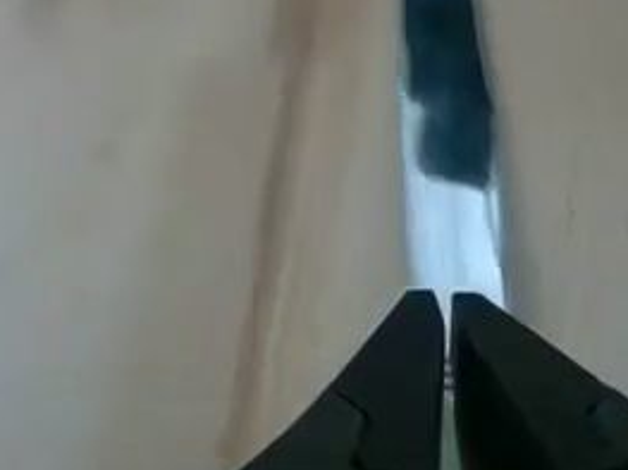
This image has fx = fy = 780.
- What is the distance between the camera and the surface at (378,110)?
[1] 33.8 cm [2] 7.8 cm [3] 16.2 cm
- [3]
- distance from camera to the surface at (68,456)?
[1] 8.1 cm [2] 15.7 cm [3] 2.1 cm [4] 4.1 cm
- [2]
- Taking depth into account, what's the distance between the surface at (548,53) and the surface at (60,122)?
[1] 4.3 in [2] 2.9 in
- [1]
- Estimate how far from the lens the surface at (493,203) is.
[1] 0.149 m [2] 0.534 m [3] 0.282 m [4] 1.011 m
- [1]
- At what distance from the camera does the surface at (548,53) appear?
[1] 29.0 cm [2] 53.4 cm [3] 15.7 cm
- [3]
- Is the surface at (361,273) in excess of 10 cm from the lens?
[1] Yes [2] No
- [1]
